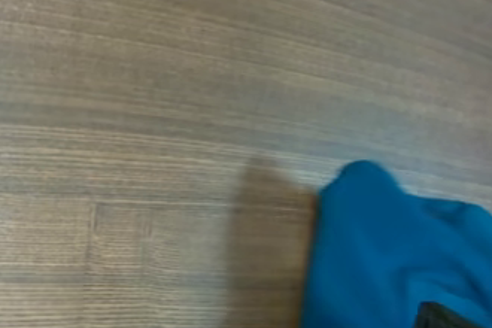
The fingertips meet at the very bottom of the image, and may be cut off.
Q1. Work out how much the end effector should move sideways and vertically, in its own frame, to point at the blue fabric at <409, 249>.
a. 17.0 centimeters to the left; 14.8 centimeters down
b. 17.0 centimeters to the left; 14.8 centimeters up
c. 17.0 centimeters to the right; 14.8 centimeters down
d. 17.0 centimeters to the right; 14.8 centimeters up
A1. c

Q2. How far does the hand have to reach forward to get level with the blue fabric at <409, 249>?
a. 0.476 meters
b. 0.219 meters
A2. b

